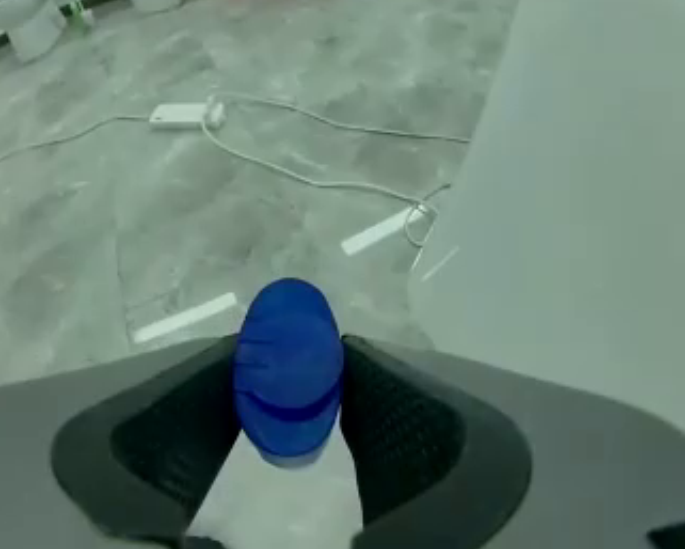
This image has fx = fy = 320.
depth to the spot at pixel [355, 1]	1250 millimetres
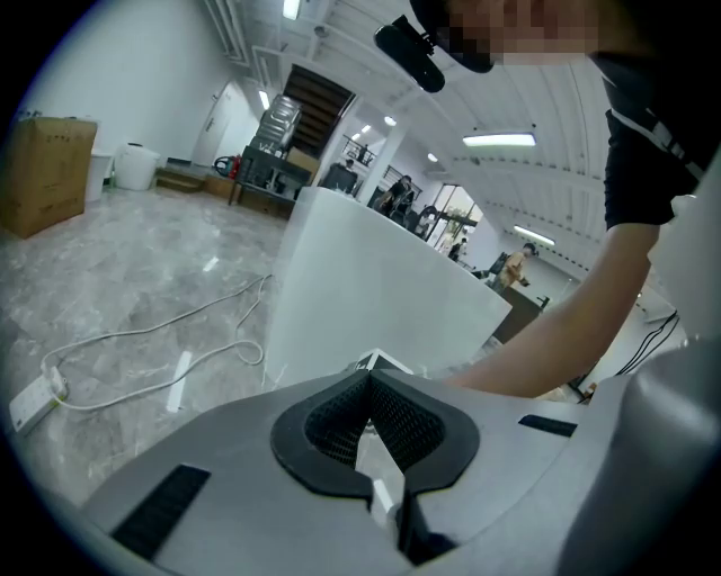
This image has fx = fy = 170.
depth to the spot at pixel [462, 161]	3093 millimetres
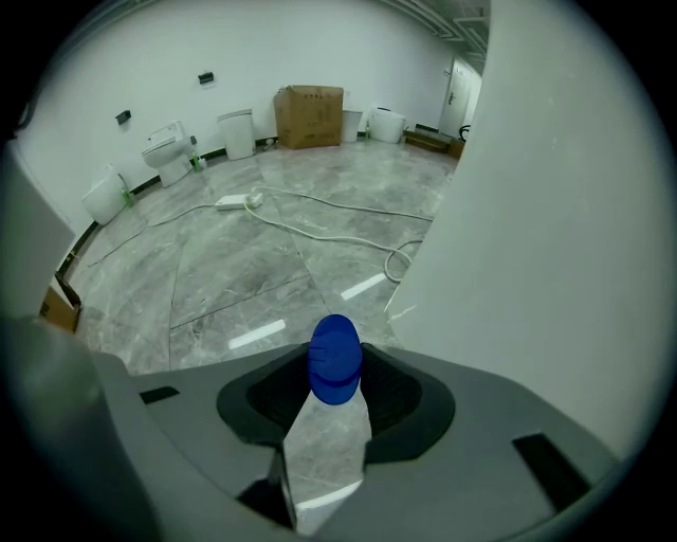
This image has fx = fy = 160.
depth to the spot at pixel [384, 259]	453 millimetres
